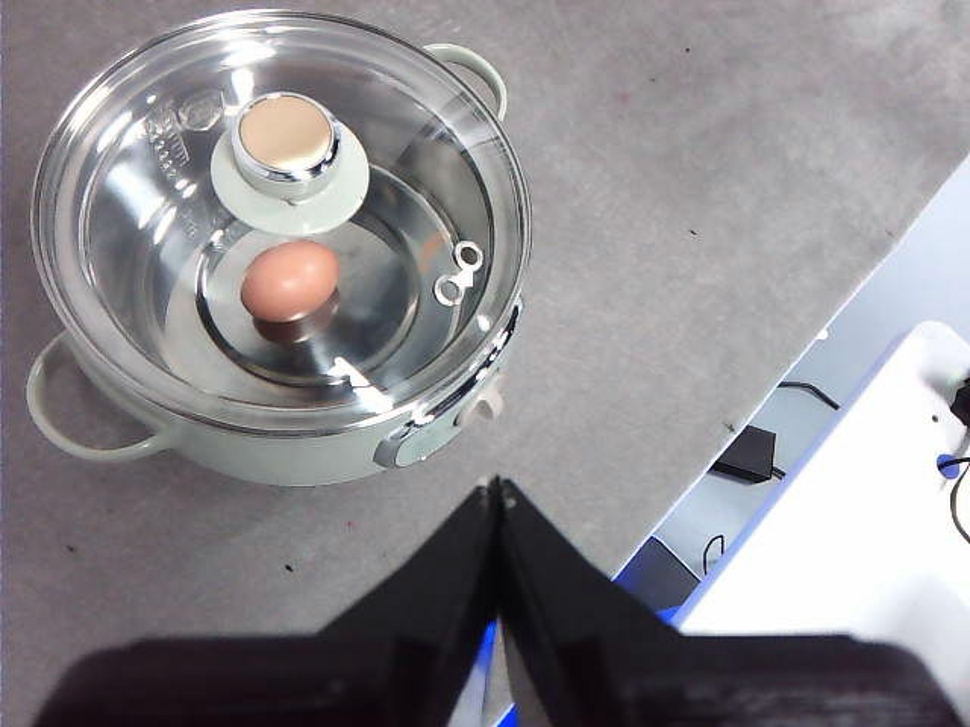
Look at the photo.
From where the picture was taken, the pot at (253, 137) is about 30 centimetres away.
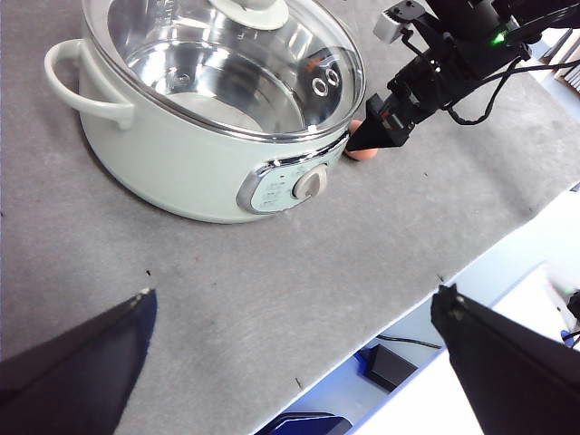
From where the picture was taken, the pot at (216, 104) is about 48 centimetres away.
